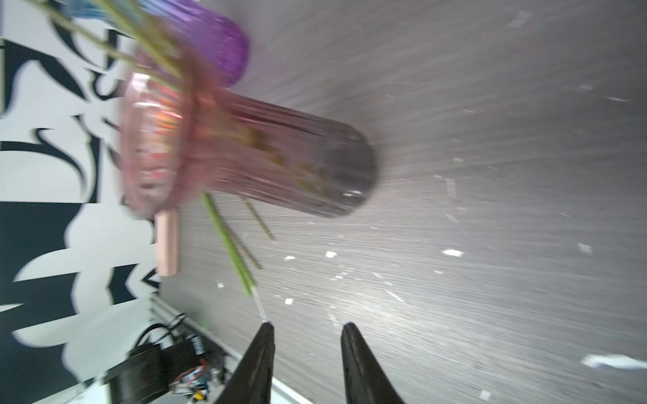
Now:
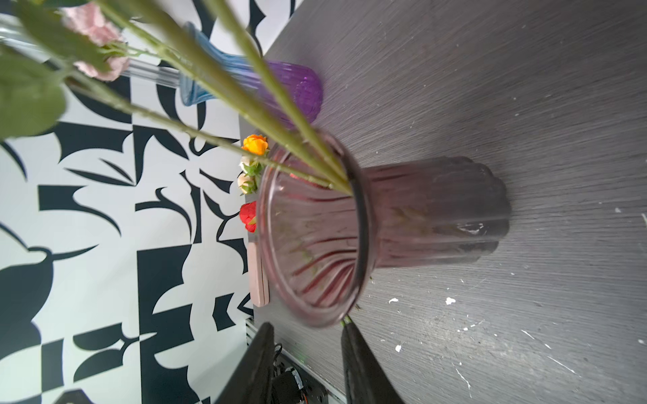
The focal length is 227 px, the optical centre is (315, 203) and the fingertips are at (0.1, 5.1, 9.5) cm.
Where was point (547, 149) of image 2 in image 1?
[404, 127]
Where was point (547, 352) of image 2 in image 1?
[387, 288]
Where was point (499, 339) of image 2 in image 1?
[359, 282]
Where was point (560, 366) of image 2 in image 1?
[393, 297]
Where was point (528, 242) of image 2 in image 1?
[385, 202]
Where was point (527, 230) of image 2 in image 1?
[385, 192]
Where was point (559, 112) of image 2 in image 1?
[415, 98]
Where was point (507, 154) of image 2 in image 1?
[380, 128]
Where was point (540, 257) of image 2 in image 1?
[391, 213]
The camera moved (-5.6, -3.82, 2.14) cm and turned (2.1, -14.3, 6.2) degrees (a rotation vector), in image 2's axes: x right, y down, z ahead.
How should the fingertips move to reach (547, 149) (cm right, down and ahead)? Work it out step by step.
Same point in image 1: (404, 127)
Lens distortion: small
Without the rotation = (404, 127) rotated by (-2.1, 14.3, -6.2) degrees = (466, 113)
Disparity in x = 466 - 547 = -81 px
Pixels from centre = 466 - 315 = 151 px
Depth = (focal length * move right - pixels from centre * move ahead) / disparity = (227 * (-5.6) - 151 * 2.14) / (-81) = (-1271.2 - 323.14) / (-81) = -1594.34 / (-81) = 19.7 cm
Right of the camera ≈ 20.3 cm
Down from the camera ≈ -4.3 cm
Offset = (right, down, depth) - fingertips = (20.3, -4.3, 19.7) - (0.1, 5.1, 9.5) = (20.2, -9.4, 10.2) cm
Would the fingertips close on that exact spot? no
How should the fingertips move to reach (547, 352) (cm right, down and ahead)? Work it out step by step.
Same point in image 1: (387, 288)
Lens distortion: small
Without the rotation = (387, 288) rotated by (-2.1, 14.3, -6.2) degrees = (469, 297)
Disparity in x = 469 - 547 = -78 px
Pixels from centre = 469 - 315 = 154 px
Depth = (focal length * move right - pixels from centre * move ahead) / disparity = (227 * (-5.6) - 154 * 2.14) / (-78) = (-1271.2 - 329.56) / (-78) = -1600.76 / (-78) = 20.5 cm
Right of the camera ≈ 21.1 cm
Down from the camera ≈ 12.6 cm
Offset = (right, down, depth) - fingertips = (21.1, 12.6, 20.5) - (0.1, 5.1, 9.5) = (21.0, 7.5, 11.0) cm
Would the fingertips close on that exact spot? no
